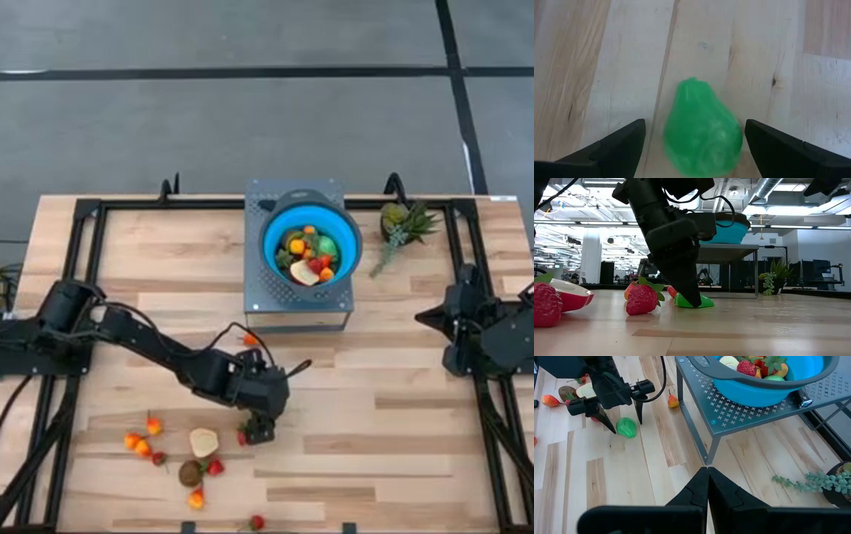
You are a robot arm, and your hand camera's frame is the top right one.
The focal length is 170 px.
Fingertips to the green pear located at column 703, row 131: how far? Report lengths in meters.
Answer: roughly 0.016m
